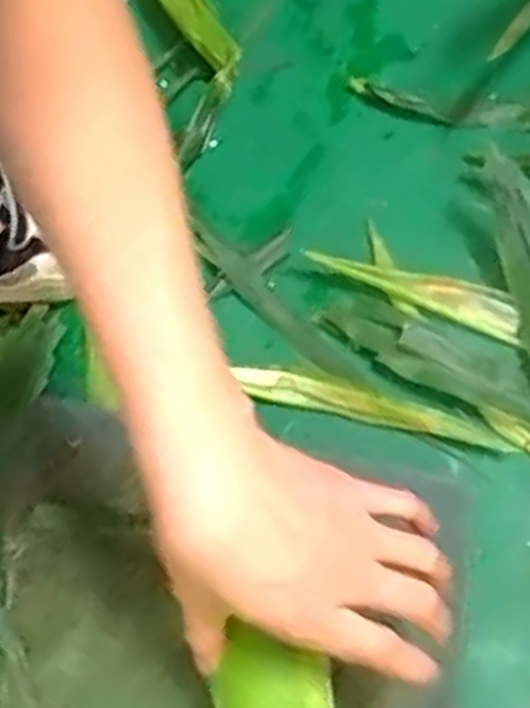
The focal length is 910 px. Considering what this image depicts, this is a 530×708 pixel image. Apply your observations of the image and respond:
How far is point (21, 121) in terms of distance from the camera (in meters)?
0.342

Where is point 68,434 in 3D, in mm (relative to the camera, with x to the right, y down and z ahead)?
(-118, 48, 541)

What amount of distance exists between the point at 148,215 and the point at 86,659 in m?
0.261

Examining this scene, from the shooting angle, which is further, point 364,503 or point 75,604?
point 75,604

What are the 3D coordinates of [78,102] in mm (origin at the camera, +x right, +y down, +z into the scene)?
(-71, -95, 337)

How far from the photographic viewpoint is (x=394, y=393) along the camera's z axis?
0.567 metres

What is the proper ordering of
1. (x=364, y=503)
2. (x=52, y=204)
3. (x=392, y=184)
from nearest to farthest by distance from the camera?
(x=52, y=204) → (x=364, y=503) → (x=392, y=184)

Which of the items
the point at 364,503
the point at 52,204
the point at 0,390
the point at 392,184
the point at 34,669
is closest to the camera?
the point at 52,204

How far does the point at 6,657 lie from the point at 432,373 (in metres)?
0.297

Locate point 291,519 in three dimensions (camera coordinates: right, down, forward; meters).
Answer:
(0.011, 0.069, 0.384)

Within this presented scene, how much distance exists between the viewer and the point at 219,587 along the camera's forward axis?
379 millimetres

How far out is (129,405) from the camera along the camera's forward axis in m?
0.373

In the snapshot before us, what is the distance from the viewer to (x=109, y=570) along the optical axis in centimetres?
50.1

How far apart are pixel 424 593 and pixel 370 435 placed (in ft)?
0.517

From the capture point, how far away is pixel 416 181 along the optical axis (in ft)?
2.127

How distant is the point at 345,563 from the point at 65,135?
0.702 ft

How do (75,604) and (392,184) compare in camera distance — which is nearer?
(75,604)

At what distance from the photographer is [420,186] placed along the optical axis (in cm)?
64.5

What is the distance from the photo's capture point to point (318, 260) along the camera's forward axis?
23.45 inches

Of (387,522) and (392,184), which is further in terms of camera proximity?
(392,184)

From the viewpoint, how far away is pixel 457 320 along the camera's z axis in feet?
1.940

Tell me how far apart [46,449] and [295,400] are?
0.154 meters

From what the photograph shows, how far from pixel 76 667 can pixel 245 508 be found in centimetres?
17.8
